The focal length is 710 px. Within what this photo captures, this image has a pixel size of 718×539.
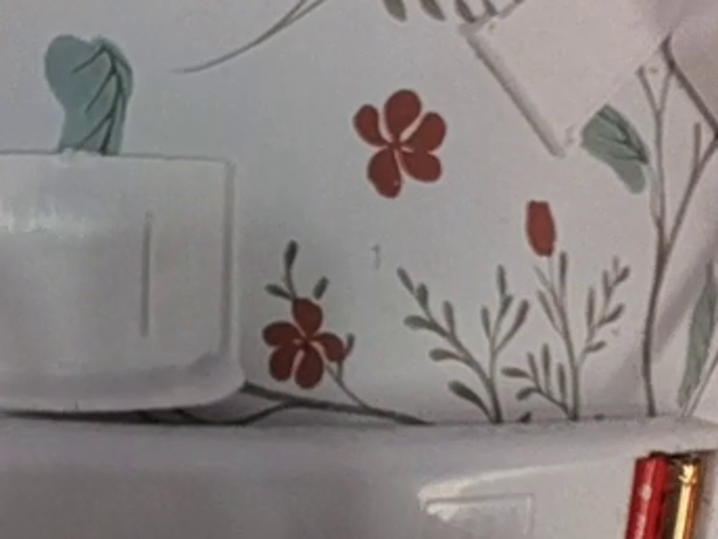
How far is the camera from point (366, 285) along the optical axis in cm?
11.1

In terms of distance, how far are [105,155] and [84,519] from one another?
51 mm

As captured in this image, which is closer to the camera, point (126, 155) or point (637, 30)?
point (126, 155)

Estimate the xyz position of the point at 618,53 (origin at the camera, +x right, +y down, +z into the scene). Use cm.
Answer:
(5.1, -4.1, 12.9)

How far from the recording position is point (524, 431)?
106 mm

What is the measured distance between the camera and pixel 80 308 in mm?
96

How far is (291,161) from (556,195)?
0.048m

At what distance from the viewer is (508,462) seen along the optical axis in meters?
0.100

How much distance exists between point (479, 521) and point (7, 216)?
81mm

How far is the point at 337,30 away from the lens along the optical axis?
0.110 metres

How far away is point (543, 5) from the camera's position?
0.404 feet

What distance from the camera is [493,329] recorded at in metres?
0.118

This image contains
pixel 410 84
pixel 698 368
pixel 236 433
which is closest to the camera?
pixel 236 433

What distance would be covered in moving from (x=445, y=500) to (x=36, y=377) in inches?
2.39

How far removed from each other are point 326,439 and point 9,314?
4.8 centimetres

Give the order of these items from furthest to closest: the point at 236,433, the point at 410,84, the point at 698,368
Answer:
the point at 698,368, the point at 410,84, the point at 236,433

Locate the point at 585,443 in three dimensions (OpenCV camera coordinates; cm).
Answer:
(3.6, 2.7, 10.6)

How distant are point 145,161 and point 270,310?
0.029 m

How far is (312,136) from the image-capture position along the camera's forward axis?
0.109 meters

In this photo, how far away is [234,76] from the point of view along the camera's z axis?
10.5 centimetres

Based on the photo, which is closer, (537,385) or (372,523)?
(372,523)

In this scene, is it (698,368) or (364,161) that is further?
(698,368)

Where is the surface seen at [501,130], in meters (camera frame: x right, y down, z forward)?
(0.025, -0.024, 0.120)
